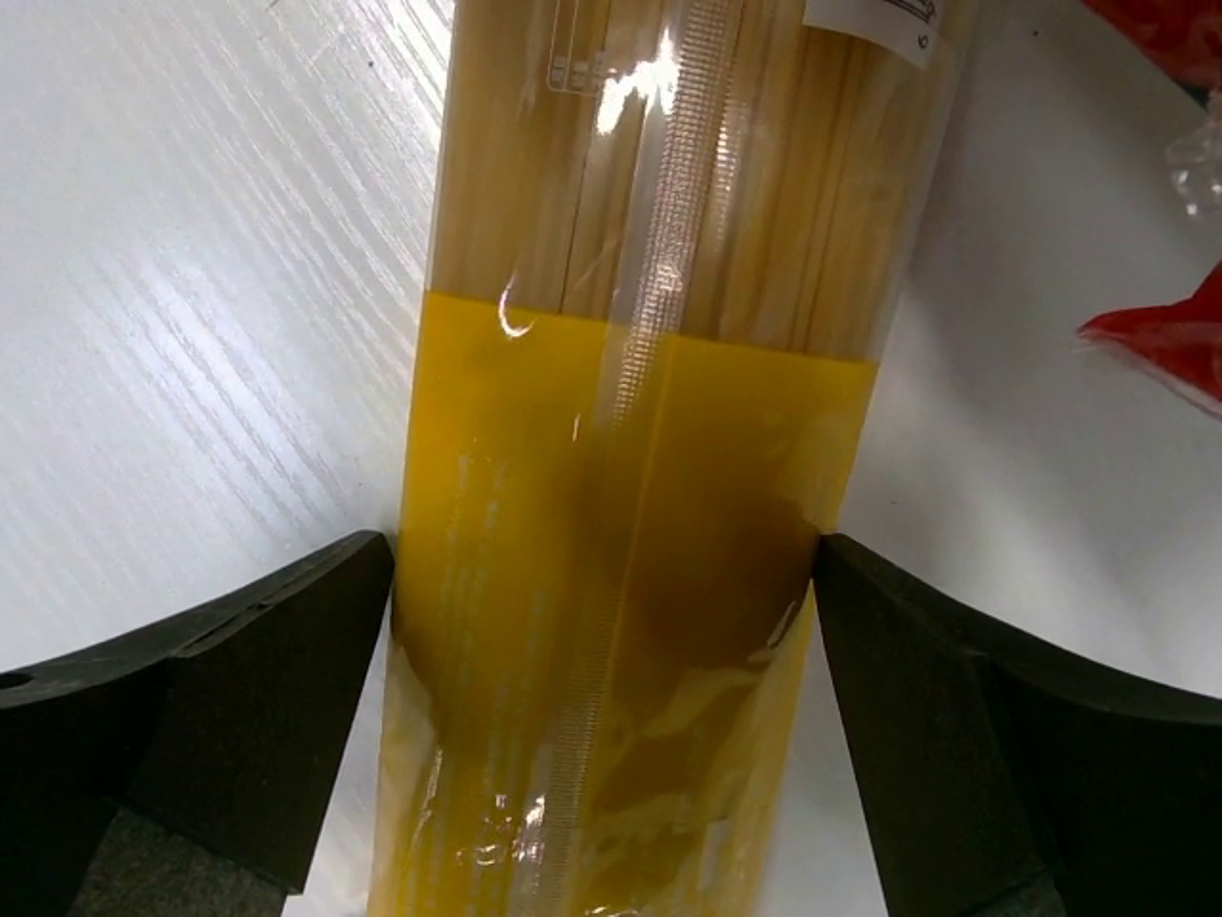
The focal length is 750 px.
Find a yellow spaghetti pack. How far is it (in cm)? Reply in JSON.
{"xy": [680, 190], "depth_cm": 11.1}
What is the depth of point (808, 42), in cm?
10.7
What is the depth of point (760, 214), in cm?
11.3
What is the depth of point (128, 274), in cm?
13.9
